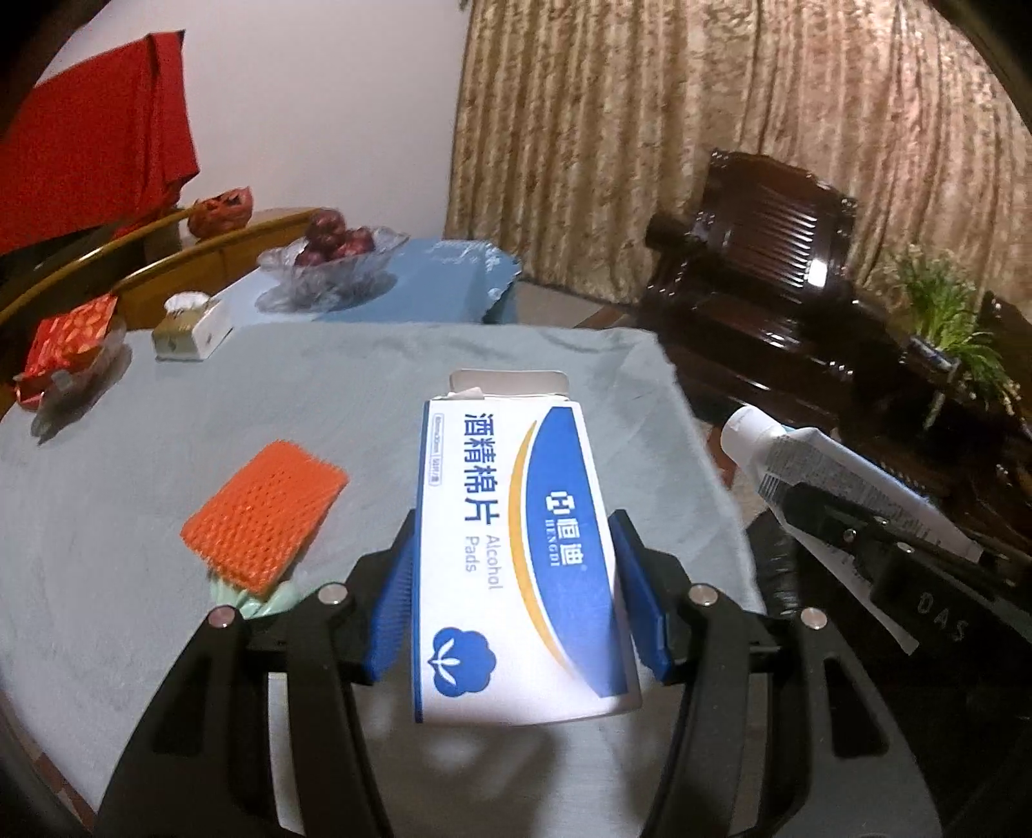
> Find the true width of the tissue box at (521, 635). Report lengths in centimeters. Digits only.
5.4
